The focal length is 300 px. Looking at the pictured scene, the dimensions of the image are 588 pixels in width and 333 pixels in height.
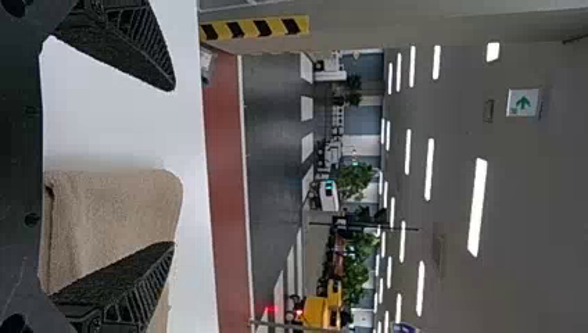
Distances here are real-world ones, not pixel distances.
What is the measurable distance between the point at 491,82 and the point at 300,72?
142.94 inches

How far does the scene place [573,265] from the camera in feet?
7.169

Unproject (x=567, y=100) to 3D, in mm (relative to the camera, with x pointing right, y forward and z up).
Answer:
(2092, 2274, 494)

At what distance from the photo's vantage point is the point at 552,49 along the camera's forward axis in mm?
2465

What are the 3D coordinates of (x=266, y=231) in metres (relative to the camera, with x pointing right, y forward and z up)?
(-0.379, 4.198, -0.919)

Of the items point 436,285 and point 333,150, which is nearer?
point 436,285

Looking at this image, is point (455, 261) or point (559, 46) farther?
point (455, 261)

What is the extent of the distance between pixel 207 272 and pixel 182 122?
291mm

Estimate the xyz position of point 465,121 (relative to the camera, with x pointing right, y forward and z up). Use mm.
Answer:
(2506, 4372, 642)

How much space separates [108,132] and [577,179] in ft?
9.566

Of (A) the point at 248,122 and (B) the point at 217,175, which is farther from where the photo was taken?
(A) the point at 248,122

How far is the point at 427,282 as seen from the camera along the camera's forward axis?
6007 millimetres

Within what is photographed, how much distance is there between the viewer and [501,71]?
3.321 metres

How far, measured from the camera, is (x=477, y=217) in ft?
12.374

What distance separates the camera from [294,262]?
5.988m

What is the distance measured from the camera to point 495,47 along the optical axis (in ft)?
11.187

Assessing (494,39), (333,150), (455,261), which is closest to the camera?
(494,39)

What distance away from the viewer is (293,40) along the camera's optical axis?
2.234 meters

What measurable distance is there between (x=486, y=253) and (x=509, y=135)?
144.2cm

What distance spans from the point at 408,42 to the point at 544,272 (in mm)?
2227

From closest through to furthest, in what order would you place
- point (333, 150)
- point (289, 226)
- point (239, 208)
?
point (239, 208) < point (289, 226) < point (333, 150)

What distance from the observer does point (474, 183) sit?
3.846m
